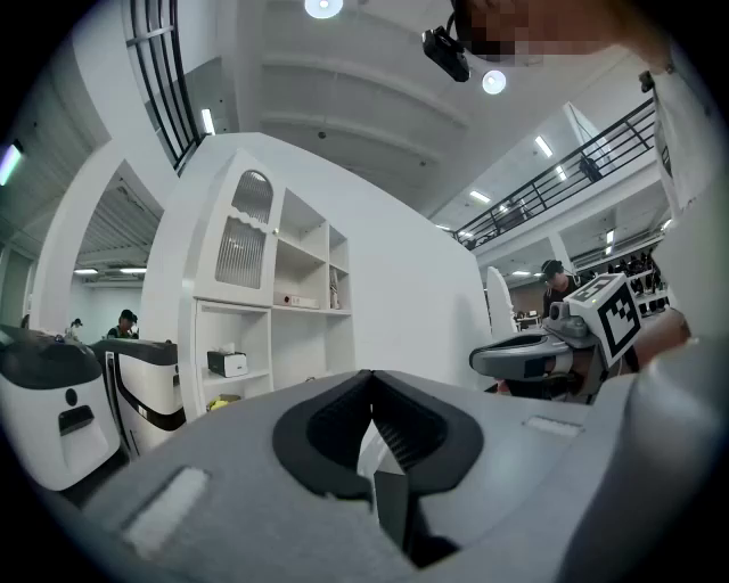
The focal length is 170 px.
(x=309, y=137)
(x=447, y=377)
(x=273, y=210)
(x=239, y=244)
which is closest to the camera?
(x=239, y=244)

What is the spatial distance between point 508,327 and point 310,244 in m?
1.776

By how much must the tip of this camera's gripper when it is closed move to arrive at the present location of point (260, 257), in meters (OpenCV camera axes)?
(-0.432, -0.177, 0.508)

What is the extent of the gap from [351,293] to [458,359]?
1.382 metres

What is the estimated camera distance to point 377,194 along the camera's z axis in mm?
1982

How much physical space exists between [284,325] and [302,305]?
528 mm

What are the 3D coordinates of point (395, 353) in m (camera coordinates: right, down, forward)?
(0.249, 0.552, 1.395)

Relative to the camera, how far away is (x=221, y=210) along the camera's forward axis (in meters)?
0.465

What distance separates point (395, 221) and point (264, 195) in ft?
5.081

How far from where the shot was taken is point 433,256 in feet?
6.516

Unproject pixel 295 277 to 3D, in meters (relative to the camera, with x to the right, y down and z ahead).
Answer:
(-0.482, -0.078, 1.118)

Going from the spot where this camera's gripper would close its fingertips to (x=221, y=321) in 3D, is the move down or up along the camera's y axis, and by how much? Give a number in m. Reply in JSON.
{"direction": "down", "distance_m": 0.189}

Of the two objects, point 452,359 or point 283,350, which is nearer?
point 283,350

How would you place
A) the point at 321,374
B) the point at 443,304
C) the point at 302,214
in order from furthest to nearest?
the point at 443,304
the point at 321,374
the point at 302,214

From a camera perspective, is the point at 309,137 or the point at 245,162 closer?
the point at 245,162

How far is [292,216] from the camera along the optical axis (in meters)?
1.024

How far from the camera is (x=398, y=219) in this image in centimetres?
196.2

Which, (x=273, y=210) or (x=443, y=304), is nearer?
(x=273, y=210)

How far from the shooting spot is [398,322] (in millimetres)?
1494

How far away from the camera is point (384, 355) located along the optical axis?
1343mm

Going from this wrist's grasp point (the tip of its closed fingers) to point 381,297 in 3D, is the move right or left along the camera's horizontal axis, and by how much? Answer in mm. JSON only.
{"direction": "right", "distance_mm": 119}

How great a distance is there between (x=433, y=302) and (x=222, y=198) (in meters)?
1.833

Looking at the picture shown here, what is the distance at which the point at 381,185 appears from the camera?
4.733 meters

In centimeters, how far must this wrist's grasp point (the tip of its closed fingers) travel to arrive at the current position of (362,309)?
127.8

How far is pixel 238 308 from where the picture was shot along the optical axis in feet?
1.700

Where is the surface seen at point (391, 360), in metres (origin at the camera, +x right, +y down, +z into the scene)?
(0.206, 0.597, 1.358)

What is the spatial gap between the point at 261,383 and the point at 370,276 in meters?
1.159
